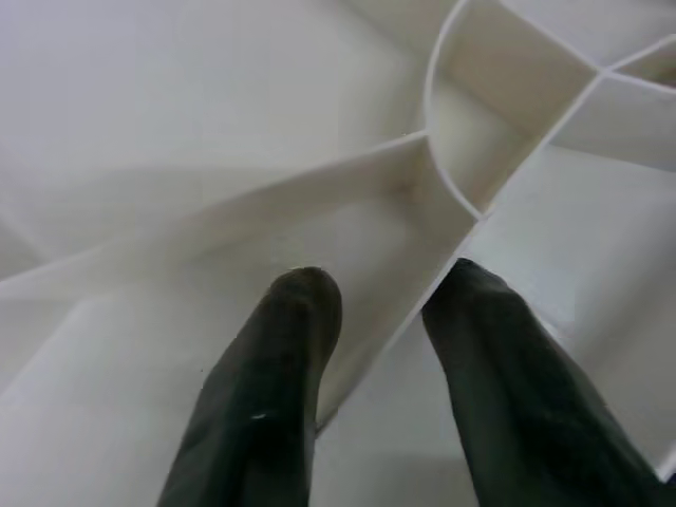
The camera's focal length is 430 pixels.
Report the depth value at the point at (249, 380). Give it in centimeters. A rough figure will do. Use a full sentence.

The camera is separated from the point at (249, 380) by 6 centimeters.

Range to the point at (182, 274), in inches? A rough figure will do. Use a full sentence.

The point at (182, 274) lies at roughly 4 inches from the camera.

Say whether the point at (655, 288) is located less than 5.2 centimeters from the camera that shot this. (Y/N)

N

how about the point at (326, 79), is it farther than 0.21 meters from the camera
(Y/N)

N

